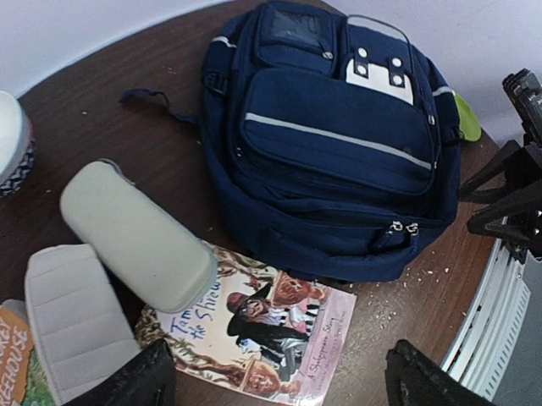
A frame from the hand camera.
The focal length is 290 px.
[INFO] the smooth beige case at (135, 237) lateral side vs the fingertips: Left.
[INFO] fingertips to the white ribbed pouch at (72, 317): 18.9 centimetres.
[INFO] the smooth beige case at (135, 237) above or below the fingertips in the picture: Above.
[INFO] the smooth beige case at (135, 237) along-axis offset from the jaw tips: 13.2 centimetres.
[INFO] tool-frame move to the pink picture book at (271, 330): 0.9 centimetres left, then 12.5 centimetres down, then 12.7 centimetres forward.
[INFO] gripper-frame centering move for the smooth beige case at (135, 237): 12.5 centimetres left, then 2.6 centimetres down.
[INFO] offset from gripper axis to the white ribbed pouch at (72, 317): 16.6 centimetres left, then 6.4 centimetres down.
